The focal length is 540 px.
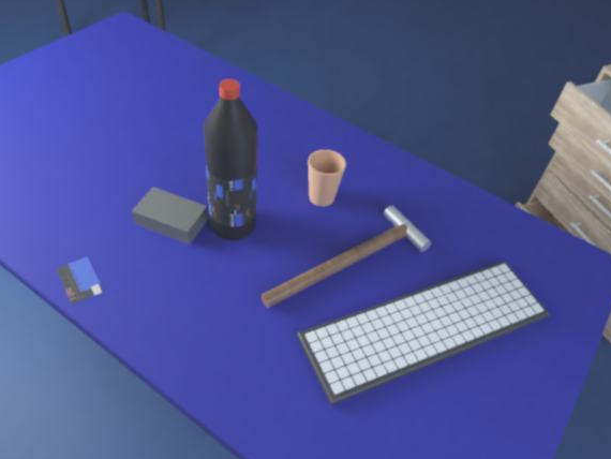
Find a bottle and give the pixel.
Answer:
(232, 164)

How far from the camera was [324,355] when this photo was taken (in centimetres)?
84.9

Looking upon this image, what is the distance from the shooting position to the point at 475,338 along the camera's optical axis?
0.897 meters

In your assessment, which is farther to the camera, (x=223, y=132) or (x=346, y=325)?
(x=346, y=325)

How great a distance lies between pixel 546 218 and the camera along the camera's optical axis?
203.3 centimetres

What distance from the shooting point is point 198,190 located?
109.5 cm

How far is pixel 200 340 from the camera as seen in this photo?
868 mm

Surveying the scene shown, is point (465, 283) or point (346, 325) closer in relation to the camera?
point (346, 325)

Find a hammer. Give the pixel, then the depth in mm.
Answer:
(351, 256), 980 mm

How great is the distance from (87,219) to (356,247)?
1.682 feet

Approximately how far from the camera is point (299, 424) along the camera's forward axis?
789mm

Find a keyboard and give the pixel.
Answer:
[418,329]

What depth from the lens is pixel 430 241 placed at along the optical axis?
1.024 metres

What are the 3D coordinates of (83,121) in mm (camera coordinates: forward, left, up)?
(1209, 500, 242)

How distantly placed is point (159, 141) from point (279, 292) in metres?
0.493

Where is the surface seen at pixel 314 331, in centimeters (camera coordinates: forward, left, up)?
(87.7, -1.5, -16.8)

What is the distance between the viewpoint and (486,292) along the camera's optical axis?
37.96 inches

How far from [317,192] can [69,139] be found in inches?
22.01

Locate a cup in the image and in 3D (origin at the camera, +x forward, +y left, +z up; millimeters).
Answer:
(325, 182), at (1034, -38, 90)

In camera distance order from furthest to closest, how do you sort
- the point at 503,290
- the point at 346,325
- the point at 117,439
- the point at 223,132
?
the point at 117,439
the point at 503,290
the point at 346,325
the point at 223,132

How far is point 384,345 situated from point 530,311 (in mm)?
279
